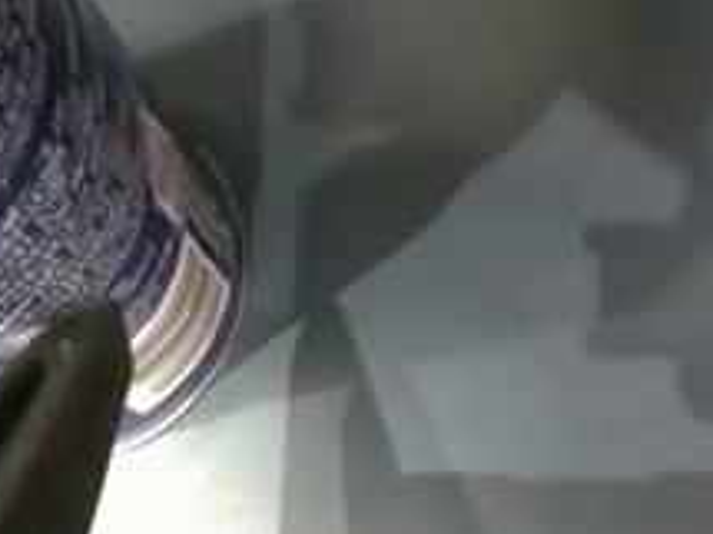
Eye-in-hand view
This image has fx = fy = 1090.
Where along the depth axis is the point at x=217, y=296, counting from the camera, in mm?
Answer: Around 192 millimeters.
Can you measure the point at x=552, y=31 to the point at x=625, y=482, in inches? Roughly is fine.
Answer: Around 4 inches.
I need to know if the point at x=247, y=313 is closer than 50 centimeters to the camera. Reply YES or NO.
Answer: YES.
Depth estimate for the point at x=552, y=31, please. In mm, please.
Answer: Around 222 millimeters.
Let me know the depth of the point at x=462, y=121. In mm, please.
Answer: Around 218 millimeters.
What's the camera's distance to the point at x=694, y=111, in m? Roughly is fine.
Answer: Around 0.22 meters.
